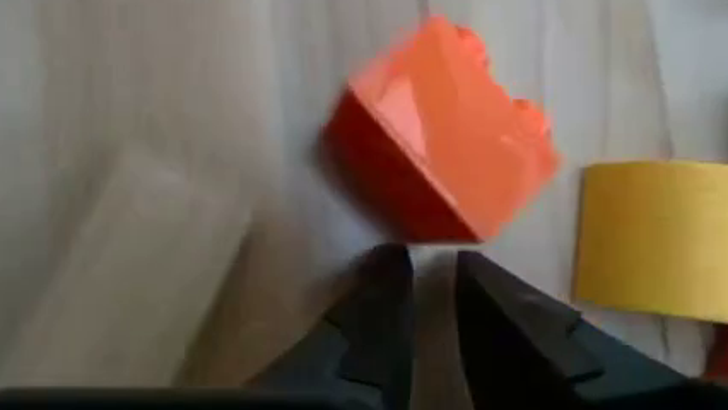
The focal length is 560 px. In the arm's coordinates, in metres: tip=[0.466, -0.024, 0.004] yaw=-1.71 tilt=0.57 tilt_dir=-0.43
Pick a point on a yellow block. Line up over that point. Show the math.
Yellow block: at (672, 240)
Where the gripper would land: (431, 271)
Gap right in the picture ≈ 0.042 m
Gap up in the picture ≈ 0.006 m
Picture right, in the arm's axes = (cos(yaw), sin(yaw)) = (cos(-1.71), sin(-1.71)) = (-0.139, -0.990)
Picture up, in the arm's axes = (-sin(yaw), cos(yaw)) = (0.990, -0.139)
Move = gap right × picture right + gap up × picture up = 0.042 × (-0.139, -0.990) + 0.006 × (0.990, -0.139) = (0.000, -0.042) m
New position = tip + move = (0.466, -0.024) + (0.000, -0.042) = (0.466, -0.066) m
Distance to move = √(0.000² + (-0.042)²) = 0.042 m
Lined up already (within 0.02 m)? 0.042 ≥ 0.02, so no
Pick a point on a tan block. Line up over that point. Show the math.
Tan block: at (120, 292)
Where the gripper would land: (431, 271)
Gap right in the picture ≈ -0.059 m
Gap up in the picture ≈ -0.004 m
Picture right, in the arm's axes = (cos(yaw), sin(yaw)) = (cos(-1.71), sin(-1.71)) = (-0.139, -0.990)
Picture up, in the arm's axes = (-sin(yaw), cos(yaw)) = (0.990, -0.139)
Move = gap right × picture right + gap up × picture up = -0.059 × (-0.139, -0.990) + (-0.004) × (0.990, -0.139) = (0.004, 0.059) m
New position = tip + move = (0.466, -0.024) + (0.004, 0.059) = (0.470, 0.035) m
Distance to move = √(0.004² + 0.059²) = 0.059 m
Lined up already (within 0.02 m)? 0.059 ≥ 0.02, so no
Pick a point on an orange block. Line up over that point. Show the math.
Orange block: at (441, 147)
Where the gripper would land: (431, 271)
Gap right in the picture ≈ -0.008 m
Gap up in the picture ≈ 0.018 m
Picture right, in the arm's axes = (cos(yaw), sin(yaw)) = (cos(-1.71), sin(-1.71)) = (-0.139, -0.990)
Picture up, in the arm's axes = (-sin(yaw), cos(yaw)) = (0.990, -0.139)
Move = gap right × picture right + gap up × picture up = -0.008 × (-0.139, -0.990) + 0.018 × (0.990, -0.139) = (0.019, 0.005) m
New position = tip + move = (0.466, -0.024) + (0.019, 0.005) = (0.485, -0.019) m
Distance to move = √(0.019² + 0.005²) = 0.01965 m
Lined up already (within 0.02 m)? 0.01965 < 0.02, so yes
